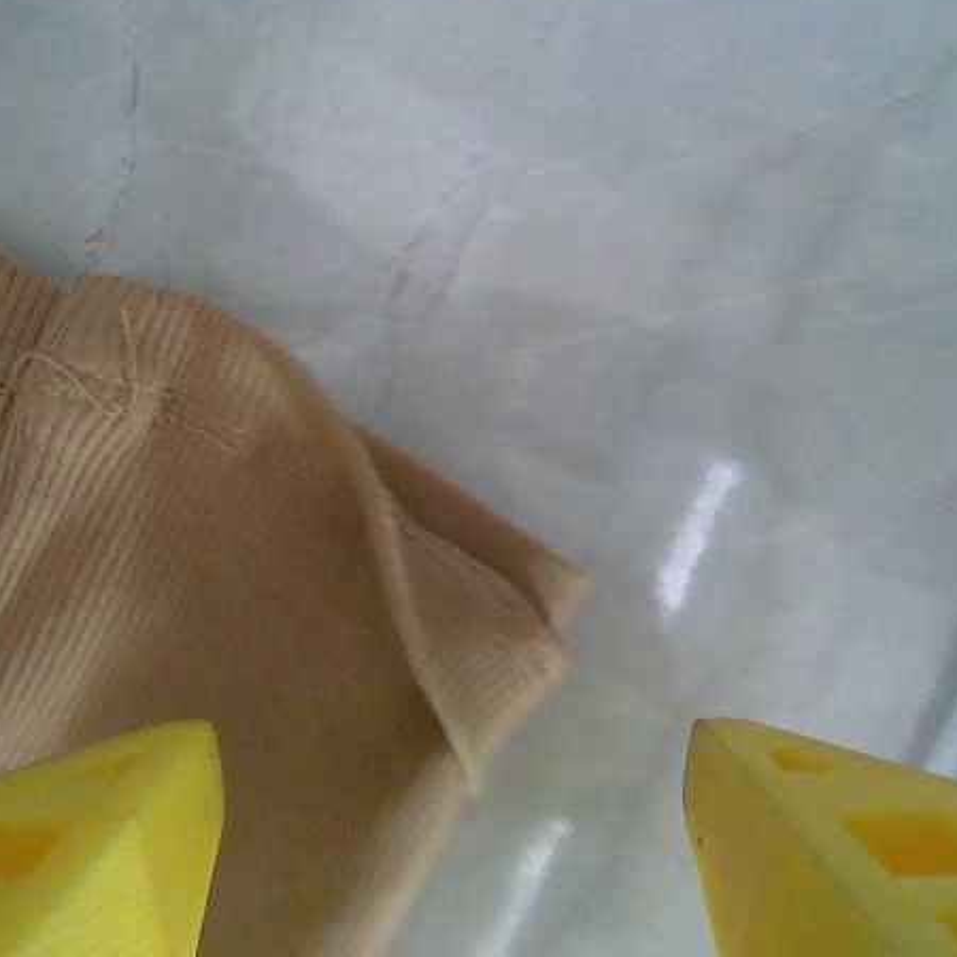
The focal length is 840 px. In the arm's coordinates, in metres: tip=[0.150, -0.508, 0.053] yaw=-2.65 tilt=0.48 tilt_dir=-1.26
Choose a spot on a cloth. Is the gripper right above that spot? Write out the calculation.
Cloth: pixel (84, 515)
Spot straight below the gripper: (437, 704)
Offset right in the picture ≈ -0.048 m
Offset up in the picture ≈ 0.027 m
Picture right, in the arm's axes = (cos(yaw), sin(yaw)) = (cos(-2.65), sin(-2.65)) = (-0.882, -0.472)
Picture up, in the arm's axes = (-sin(yaw), cos(yaw)) = (0.472, -0.882)
Move = offset right · picture right + offset up · picture up = -0.048 · (-0.882, -0.472) + 0.027 · (0.472, -0.882) = (0.055, -0.001) m
New position = tip + move = (0.150, -0.508) + (0.055, -0.001) = (0.205, -0.509) m
Length of the move = √(0.055² + (-0.001)²) = 0.055 m
Lined up (within 0.02 m)? 0.055 ≥ 0.02, so no
